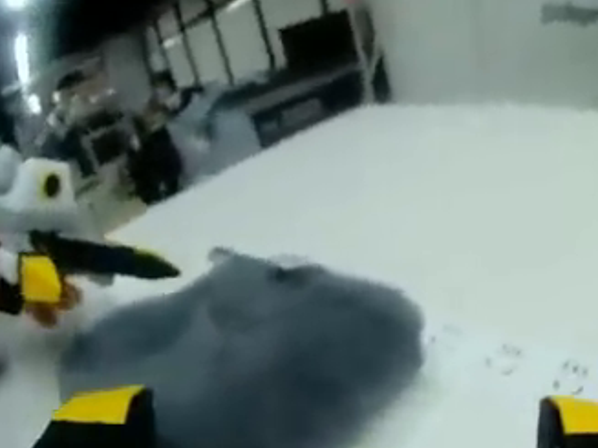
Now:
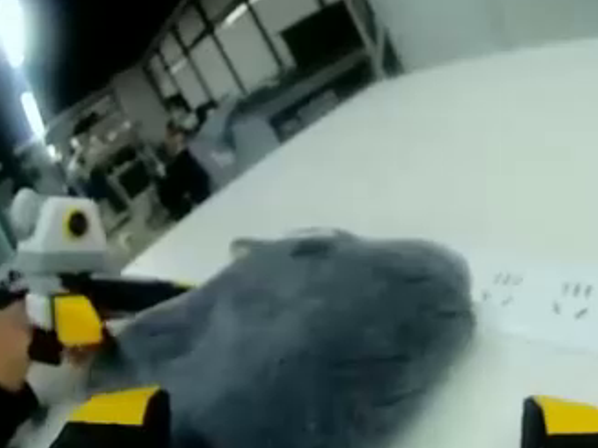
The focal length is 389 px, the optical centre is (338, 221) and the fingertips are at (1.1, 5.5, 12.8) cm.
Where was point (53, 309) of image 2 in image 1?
[21, 266]
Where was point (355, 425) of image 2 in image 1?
[312, 439]
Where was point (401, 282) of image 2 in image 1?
[365, 321]
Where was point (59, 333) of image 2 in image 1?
[23, 288]
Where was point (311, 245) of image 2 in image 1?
[288, 273]
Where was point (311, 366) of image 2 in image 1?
[280, 383]
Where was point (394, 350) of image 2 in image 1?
[351, 379]
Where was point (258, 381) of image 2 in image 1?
[233, 390]
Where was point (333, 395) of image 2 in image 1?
[296, 411]
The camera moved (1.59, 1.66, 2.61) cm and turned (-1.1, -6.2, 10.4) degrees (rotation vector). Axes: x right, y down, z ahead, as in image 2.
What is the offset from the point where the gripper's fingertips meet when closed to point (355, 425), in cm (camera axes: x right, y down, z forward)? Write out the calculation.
Match in image 1: (312, 439)
Lens distortion: noticeable, but triangulation still works here
With the camera's turn undone = (312, 439) rotated by (1.1, 6.2, -10.4) degrees = (393, 427)
Shift in x = 393 - 355 = 38 px
Pixels from centre = 393 - 338 = 55 px
Depth = (focal length * move right - pixels from centre * move ahead) / shift = (389 * 1.59 - 55 * 2.61) / 38 = (618.51 - 143.55) / 38 = 474.96 / 38 = 12.5 cm
Right of the camera ≈ 0.6 cm
Down from the camera ≈ 7.2 cm
Offset = (right, down, depth) - fingertips = (0.6, 7.2, 12.5) - (1.1, 5.5, 12.8) = (-0.5, 1.7, -0.3) cm
Between the fingers? maybe
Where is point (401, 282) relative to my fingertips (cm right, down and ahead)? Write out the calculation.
Match in image 1: (365, 321)
Lens distortion: small
With the camera's turn undone = (365, 321) rotated by (1.1, 6.2, -10.4) degrees = (425, 304)
Shift in x = 425 - 401 = 24 px
Pixels from centre = 425 - 338 = 87 px
Depth = (focal length * move right - pixels from centre * move ahead) / shift = (389 * 1.59 - 87 * 2.61) / 24 = (618.51 - 227.07) / 24 = 391.44 / 24 = 16.3 cm
Right of the camera = (x - centre x) * depth / focal length = (401 - 338) * 16.3 / 389 = 2.6 cm
Down from the camera = (y - centre y) * depth / focal length = (282 - 221) * 16.3 / 389 = 2.6 cm
Offset = (right, down, depth) - fingertips = (2.6, 2.6, 16.3) - (1.1, 5.5, 12.8) = (1.5, -2.9, 3.5) cm
Between the fingers? no
